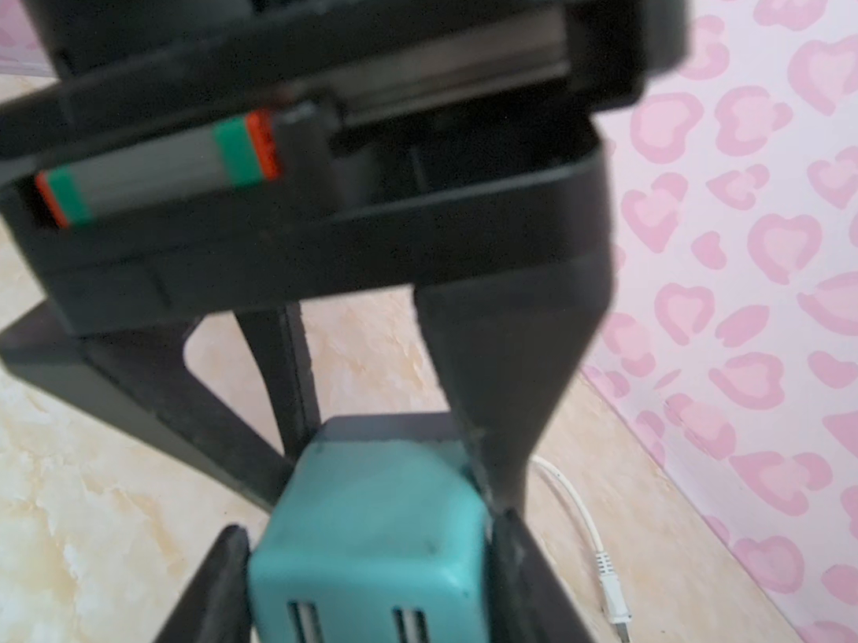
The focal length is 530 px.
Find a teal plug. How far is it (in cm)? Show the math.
Pixel: (367, 561)
Edge pixels: (250, 563), (485, 558)
Size in the image = √((485 - 250)² + (563 - 558)²) = 235 px
Physical size ≈ 3.9 cm
Depth = focal length · physical size / size in the image = 530 · 3.9 / 235 = 8.8 cm
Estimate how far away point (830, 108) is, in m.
0.478
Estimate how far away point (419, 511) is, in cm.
9.4
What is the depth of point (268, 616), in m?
0.087
